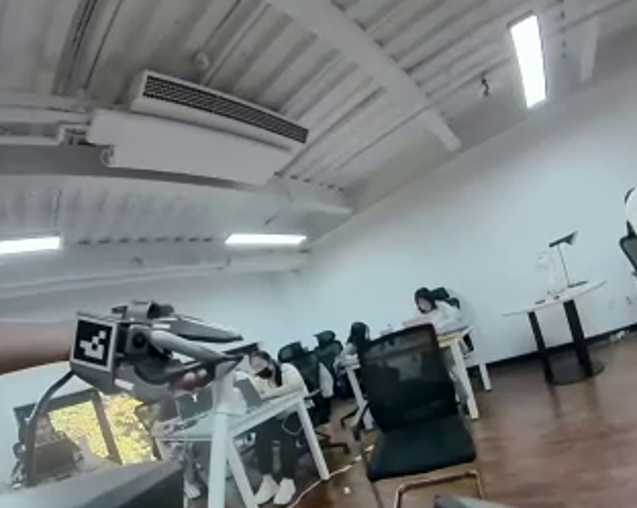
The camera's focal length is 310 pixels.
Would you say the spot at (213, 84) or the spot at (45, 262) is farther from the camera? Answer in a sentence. Of the two, the spot at (213, 84) and the spot at (45, 262), the farther is the spot at (45, 262).
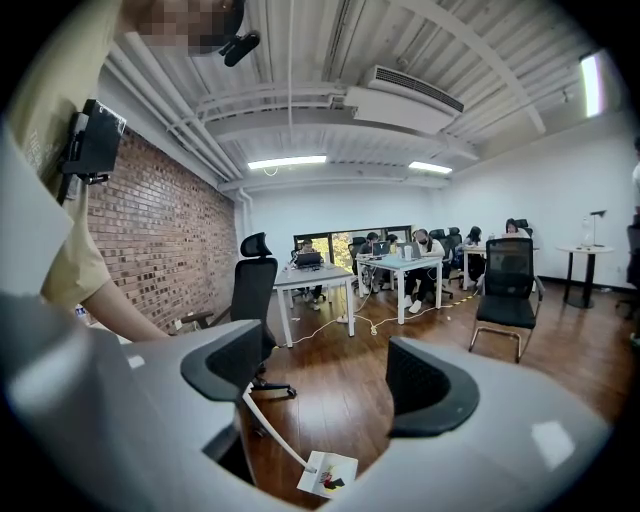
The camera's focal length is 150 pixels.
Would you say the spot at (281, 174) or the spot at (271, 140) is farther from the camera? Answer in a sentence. Of the two, the spot at (281, 174) and the spot at (271, 140), the farther is the spot at (281, 174).
